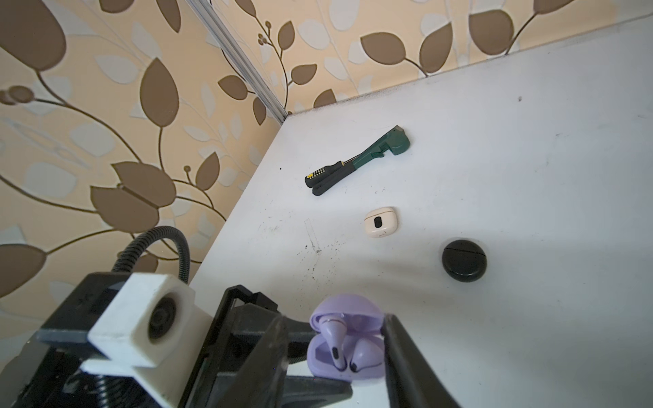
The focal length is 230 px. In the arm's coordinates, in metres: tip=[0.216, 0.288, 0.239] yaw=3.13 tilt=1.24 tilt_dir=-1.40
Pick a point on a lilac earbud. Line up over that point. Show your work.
Lilac earbud: at (368, 354)
Spot straight below the gripper: (373, 349)
Error right in the picture ≈ -0.003 m
Error up in the picture ≈ -0.002 m
Picture right, in the arm's axes = (cos(yaw), sin(yaw)) = (cos(3.13), sin(3.13)) = (-1.000, 0.012)
Picture up, in the arm's axes = (-sin(yaw), cos(yaw)) = (-0.012, -1.000)
Move = error right * picture right + error up * picture up = -0.003 * (-1.000, 0.012) + (-0.002) * (-0.012, -1.000) = (0.003, 0.002) m
Goal = tip + move = (0.216, 0.288) + (0.003, 0.002) = (0.219, 0.290) m
Distance to move = sqrt(0.003^2 + 0.002^2) = 0.004 m
Lined up before moving (within 0.02 m)? 0.004 < 0.02, so yes
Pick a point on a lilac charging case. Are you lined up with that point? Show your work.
Lilac charging case: at (354, 308)
Spot straight below the gripper: (373, 349)
Error right in the picture ≈ -0.005 m
Error up in the picture ≈ 0.019 m
Picture right, in the arm's axes = (cos(yaw), sin(yaw)) = (cos(3.13), sin(3.13)) = (-1.000, 0.012)
Picture up, in the arm's axes = (-sin(yaw), cos(yaw)) = (-0.012, -1.000)
Move = error right * picture right + error up * picture up = -0.005 * (-1.000, 0.012) + 0.019 * (-0.012, -1.000) = (0.005, -0.019) m
Goal = tip + move = (0.216, 0.288) + (0.005, -0.019) = (0.221, 0.269) m
Distance to move = sqrt(0.005^2 + (-0.019)^2) = 0.01965 m
Lined up (within 0.02 m)? 0.01965 < 0.02, so yes
